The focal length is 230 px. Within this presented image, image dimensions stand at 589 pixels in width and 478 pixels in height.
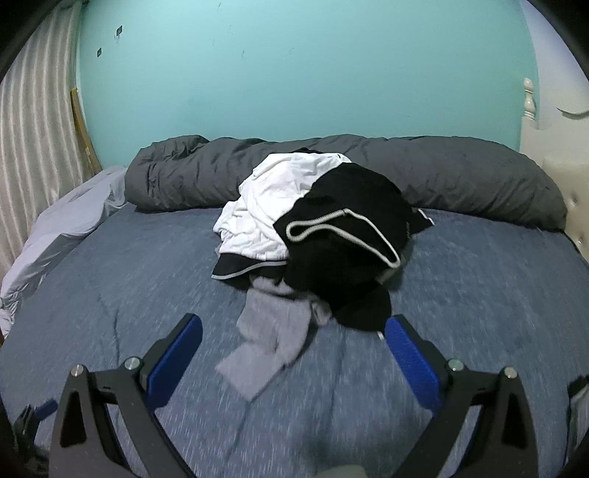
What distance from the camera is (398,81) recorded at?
2.084 feet

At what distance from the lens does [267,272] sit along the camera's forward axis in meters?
0.377

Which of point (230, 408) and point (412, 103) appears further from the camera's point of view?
point (412, 103)

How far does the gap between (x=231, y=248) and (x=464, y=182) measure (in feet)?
2.098

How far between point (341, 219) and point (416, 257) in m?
0.253

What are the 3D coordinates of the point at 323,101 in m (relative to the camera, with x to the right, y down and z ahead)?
(0.119, -0.627, 0.774)

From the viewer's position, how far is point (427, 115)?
682 millimetres

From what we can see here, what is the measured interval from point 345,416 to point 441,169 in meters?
0.638

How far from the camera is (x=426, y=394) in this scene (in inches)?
2.62

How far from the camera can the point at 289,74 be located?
0.728 m

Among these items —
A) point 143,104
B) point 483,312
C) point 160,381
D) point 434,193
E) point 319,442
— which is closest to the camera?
point 160,381

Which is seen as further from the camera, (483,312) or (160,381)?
(483,312)

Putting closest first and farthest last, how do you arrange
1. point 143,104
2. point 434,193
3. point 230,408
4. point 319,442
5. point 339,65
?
point 319,442, point 230,408, point 434,193, point 339,65, point 143,104

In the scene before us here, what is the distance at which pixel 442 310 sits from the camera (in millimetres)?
337

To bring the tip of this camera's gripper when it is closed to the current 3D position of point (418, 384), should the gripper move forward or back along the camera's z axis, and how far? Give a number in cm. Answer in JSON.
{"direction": "back", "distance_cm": 5.4}

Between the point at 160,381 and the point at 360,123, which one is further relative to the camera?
the point at 360,123

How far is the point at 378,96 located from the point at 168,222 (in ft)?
3.060

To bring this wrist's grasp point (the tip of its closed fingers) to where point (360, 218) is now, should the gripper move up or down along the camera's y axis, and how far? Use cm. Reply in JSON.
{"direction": "up", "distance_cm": 8.8}

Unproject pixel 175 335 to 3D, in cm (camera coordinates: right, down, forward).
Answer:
(-5.5, 3.8, 8.9)

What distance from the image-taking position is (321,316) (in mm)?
362

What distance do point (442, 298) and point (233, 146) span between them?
79.0cm

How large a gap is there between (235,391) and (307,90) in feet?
3.307

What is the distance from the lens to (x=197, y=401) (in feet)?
0.851

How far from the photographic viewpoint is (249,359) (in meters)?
0.308

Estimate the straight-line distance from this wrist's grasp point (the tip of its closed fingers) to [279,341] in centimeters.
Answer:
21.7

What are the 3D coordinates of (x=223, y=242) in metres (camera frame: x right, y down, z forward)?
(-0.159, -0.026, 0.493)

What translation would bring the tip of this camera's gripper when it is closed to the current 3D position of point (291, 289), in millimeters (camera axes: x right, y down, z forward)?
(-7, 22, 235)
